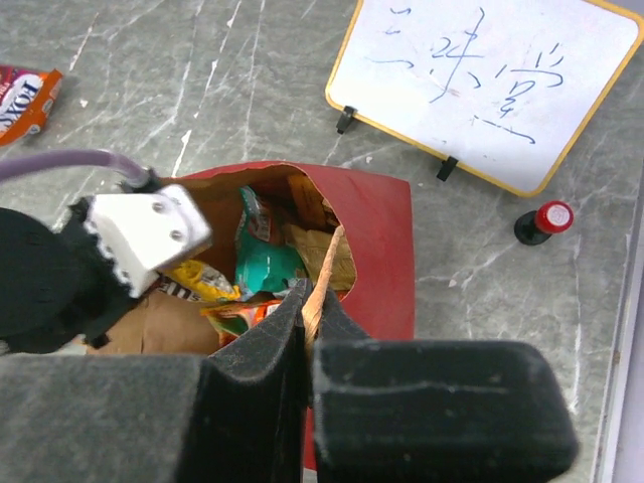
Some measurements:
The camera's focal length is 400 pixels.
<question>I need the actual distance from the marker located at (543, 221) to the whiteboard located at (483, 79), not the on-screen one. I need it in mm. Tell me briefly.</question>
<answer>About 178 mm apart.</answer>
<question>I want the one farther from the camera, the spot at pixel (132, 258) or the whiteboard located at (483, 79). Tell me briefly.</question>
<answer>The whiteboard located at (483, 79), by depth.</answer>
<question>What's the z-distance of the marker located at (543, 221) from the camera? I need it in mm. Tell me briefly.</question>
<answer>I'd estimate 430 mm.</answer>
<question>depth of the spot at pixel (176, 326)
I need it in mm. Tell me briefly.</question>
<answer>I'd say 442 mm.</answer>
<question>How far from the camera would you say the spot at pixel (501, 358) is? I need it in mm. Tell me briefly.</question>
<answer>Maybe 33 mm.</answer>
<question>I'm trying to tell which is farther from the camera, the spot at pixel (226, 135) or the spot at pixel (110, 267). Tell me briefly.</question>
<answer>The more distant is the spot at pixel (226, 135).</answer>
